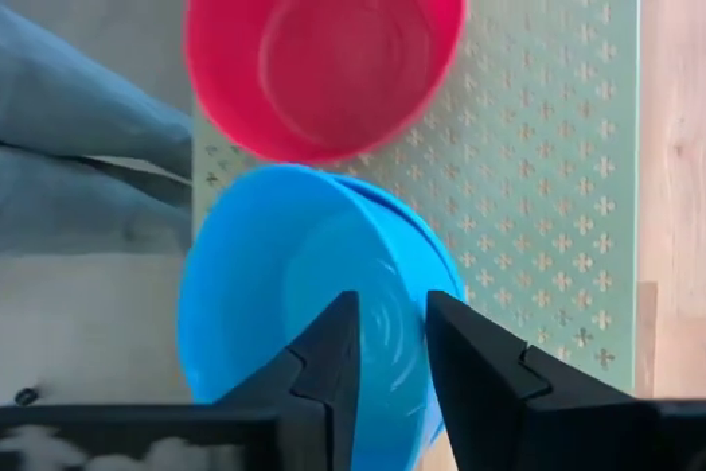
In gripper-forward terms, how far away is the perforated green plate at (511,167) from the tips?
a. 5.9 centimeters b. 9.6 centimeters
b.
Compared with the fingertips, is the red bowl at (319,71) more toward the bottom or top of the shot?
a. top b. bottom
a.
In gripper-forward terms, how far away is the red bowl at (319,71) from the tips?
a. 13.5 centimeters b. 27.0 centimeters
a.
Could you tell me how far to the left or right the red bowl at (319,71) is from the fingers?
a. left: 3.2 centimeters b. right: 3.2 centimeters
a.
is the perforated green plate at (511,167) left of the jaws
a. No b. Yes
a.
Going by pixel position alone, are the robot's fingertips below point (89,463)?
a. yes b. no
b.
